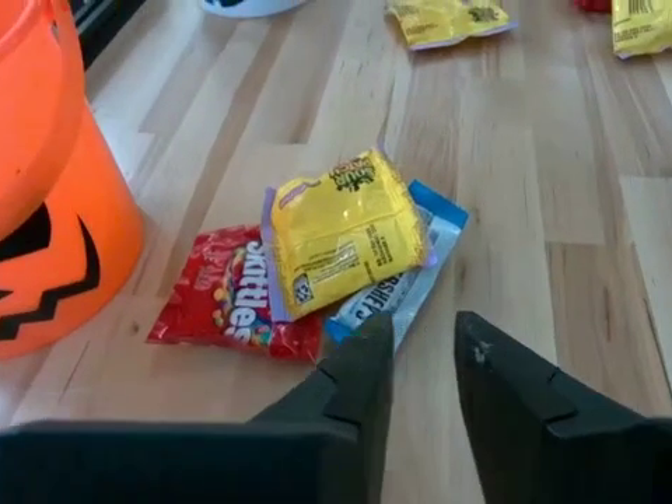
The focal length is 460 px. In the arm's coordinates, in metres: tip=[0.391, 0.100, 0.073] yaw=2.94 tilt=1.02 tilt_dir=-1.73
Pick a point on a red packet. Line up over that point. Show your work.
Red packet: pixel (221, 286)
Where the gripper would land: (429, 438)
Error right in the picture ≈ -0.089 m
Error up in the picture ≈ 0.064 m
Picture right, in the arm's axes = (cos(yaw), sin(yaw)) = (cos(2.94), sin(2.94)) = (-0.980, 0.200)
Picture up, in the arm's axes = (-sin(yaw), cos(yaw)) = (-0.200, -0.980)
Move = error right * picture right + error up * picture up = -0.089 * (-0.980, 0.200) + 0.064 * (-0.200, -0.980) = (0.074, -0.081) m
Goal = tip + move = (0.391, 0.100) + (0.074, -0.081) = (0.465, 0.019) m
Length of the move = sqrt(0.074^2 + (-0.081)^2) = 0.110 m
Already lined up (within 0.02 m)? 0.110 >= 0.02, so no
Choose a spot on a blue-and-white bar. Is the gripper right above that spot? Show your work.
Blue-and-white bar: pixel (405, 273)
Where the gripper would land: (429, 438)
Error right in the picture ≈ -0.006 m
Error up in the picture ≈ 0.061 m
Picture right, in the arm's axes = (cos(yaw), sin(yaw)) = (cos(2.94), sin(2.94)) = (-0.980, 0.200)
Picture up, in the arm's axes = (-sin(yaw), cos(yaw)) = (-0.200, -0.980)
Move = error right * picture right + error up * picture up = -0.006 * (-0.980, 0.200) + 0.061 * (-0.200, -0.980) = (-0.006, -0.061) m
Goal = tip + move = (0.391, 0.100) + (-0.006, -0.061) = (0.385, 0.039) m
Length of the move = sqrt((-0.006)^2 + (-0.061)^2) = 0.061 m
Lined up (within 0.02 m)? 0.061 >= 0.02, so no
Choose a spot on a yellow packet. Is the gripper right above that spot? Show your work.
Yellow packet: pixel (349, 233)
Where the gripper would land: (429, 438)
Error right in the picture ≈ -0.030 m
Error up in the picture ≈ 0.083 m
Picture right, in the arm's axes = (cos(yaw), sin(yaw)) = (cos(2.94), sin(2.94)) = (-0.980, 0.200)
Picture up, in the arm's axes = (-sin(yaw), cos(yaw)) = (-0.200, -0.980)
Move = error right * picture right + error up * picture up = -0.030 * (-0.980, 0.200) + 0.083 * (-0.200, -0.980) = (0.013, -0.087) m
Goal = tip + move = (0.391, 0.100) + (0.013, -0.087) = (0.404, 0.013) m
Length of the move = sqrt(0.013^2 + (-0.087)^2) = 0.088 m
Lined up (within 0.02 m)? 0.088 >= 0.02, so no
